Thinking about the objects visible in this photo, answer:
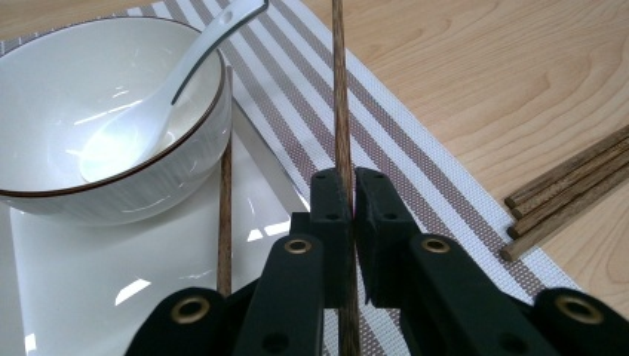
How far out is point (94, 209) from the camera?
4.86 inches

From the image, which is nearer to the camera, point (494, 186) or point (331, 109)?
point (494, 186)

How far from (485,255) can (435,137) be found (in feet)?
0.276

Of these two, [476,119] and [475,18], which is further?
[475,18]

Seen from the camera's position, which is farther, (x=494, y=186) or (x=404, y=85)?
(x=404, y=85)

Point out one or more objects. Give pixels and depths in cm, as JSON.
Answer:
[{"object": "striped placemat", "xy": [416, 159], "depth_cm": 20.8}, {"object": "white bowl", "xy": [103, 111], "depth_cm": 18.3}]

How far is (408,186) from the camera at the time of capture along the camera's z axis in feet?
0.648

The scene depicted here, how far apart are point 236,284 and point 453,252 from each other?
122 mm

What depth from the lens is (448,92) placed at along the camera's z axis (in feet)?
0.798

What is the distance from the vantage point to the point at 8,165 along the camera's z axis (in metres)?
0.142

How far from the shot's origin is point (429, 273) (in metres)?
0.063

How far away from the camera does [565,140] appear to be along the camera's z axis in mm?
219

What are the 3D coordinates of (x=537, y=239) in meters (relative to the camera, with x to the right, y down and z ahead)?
(0.121, 0.033, 0.173)

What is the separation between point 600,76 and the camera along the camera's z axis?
0.255m

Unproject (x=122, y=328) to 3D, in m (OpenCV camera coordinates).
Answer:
(-0.090, 0.071, 0.150)

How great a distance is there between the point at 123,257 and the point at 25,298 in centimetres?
4.6

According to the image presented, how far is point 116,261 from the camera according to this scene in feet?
0.546

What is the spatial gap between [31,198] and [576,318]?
6.05 inches
